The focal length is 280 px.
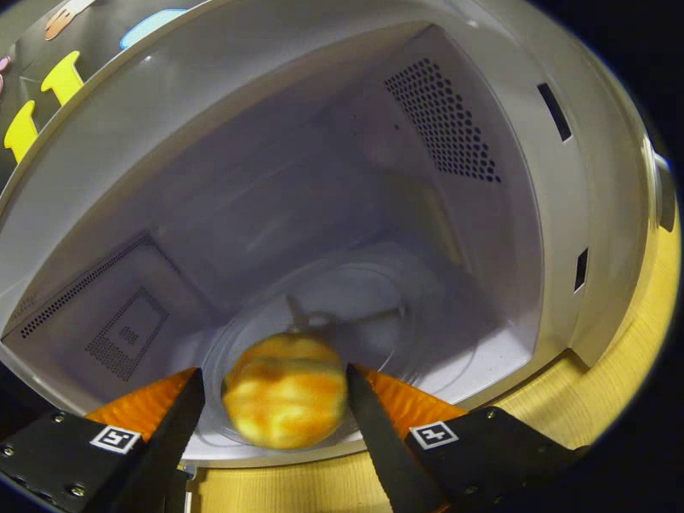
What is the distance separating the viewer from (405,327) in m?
0.174

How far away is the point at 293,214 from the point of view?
0.916ft

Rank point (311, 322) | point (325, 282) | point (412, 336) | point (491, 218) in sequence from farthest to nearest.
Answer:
point (325, 282) > point (311, 322) > point (412, 336) > point (491, 218)

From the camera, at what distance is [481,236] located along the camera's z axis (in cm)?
12.9

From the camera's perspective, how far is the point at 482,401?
0.388 feet

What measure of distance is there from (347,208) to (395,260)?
84 millimetres

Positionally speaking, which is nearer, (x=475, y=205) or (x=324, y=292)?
(x=475, y=205)

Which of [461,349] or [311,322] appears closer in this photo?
[461,349]

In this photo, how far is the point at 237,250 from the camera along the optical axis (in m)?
0.294

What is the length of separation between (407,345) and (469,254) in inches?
2.82

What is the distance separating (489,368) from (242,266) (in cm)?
27.2

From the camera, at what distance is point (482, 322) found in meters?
0.148

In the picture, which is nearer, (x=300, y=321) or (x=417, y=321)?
(x=417, y=321)

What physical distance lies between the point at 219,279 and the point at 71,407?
0.789 feet

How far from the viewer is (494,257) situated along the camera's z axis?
0.415ft

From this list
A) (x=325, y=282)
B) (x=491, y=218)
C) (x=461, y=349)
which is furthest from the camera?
(x=325, y=282)

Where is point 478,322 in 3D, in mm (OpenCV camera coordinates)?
(84, 43, 150)

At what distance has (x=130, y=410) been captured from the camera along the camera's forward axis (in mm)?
68

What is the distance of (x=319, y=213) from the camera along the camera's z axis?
282mm

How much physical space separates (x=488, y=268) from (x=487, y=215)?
0.123 feet

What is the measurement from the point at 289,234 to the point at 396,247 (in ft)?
0.373

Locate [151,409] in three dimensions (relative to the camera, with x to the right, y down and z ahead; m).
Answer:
(-0.069, 0.070, 0.074)

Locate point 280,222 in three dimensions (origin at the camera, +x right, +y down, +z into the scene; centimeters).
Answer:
(-6.3, -4.1, 28.3)
